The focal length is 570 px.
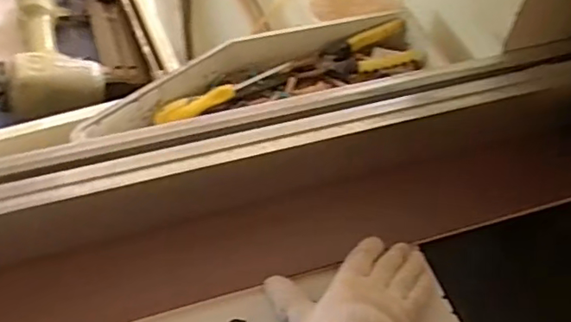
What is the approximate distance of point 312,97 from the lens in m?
0.672

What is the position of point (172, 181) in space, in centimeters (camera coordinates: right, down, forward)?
(-13.6, 2.4, 68.3)

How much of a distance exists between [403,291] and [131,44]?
578mm

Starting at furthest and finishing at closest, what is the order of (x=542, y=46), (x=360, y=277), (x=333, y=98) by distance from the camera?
(x=542, y=46) > (x=333, y=98) > (x=360, y=277)

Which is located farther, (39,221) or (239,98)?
(239,98)

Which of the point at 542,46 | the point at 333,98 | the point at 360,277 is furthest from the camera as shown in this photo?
the point at 542,46

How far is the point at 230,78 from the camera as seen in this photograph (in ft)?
2.620

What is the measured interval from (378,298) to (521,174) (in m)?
0.310

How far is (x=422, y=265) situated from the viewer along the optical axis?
638 millimetres

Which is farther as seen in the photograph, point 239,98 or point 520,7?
point 239,98

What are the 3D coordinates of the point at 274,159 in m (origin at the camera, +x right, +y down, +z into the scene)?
(-0.014, -0.001, 0.685)

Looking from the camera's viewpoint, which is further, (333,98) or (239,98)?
(239,98)

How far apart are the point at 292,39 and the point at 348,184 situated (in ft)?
0.817

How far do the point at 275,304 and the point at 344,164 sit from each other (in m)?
0.184

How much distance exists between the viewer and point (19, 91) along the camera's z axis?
756mm

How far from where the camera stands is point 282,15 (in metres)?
1.029

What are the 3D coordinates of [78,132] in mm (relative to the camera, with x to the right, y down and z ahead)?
(-241, -34, 661)

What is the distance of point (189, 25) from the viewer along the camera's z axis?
5.085ft

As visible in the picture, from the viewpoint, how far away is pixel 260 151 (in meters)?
0.623

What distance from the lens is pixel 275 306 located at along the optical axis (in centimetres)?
59.0

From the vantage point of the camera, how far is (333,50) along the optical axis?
2.718 ft

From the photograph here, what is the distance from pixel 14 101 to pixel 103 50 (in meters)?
0.188

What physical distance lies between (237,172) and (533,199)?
0.389 m
